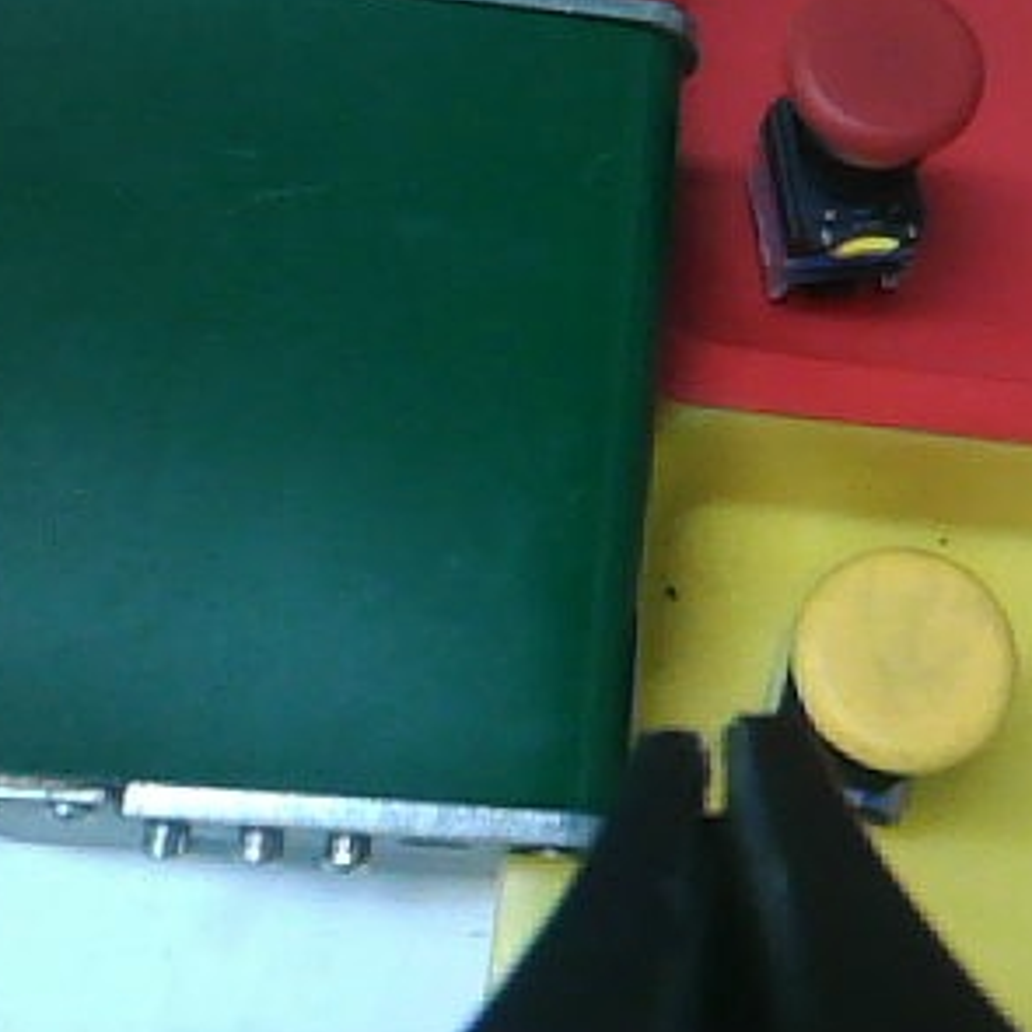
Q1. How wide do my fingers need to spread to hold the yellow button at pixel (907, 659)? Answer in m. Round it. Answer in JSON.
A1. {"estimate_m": 0.04}

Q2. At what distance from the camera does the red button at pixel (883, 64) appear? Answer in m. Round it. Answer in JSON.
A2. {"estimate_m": 0.32}

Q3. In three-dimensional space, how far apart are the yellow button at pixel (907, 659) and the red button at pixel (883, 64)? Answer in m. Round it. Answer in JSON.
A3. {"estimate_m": 0.11}

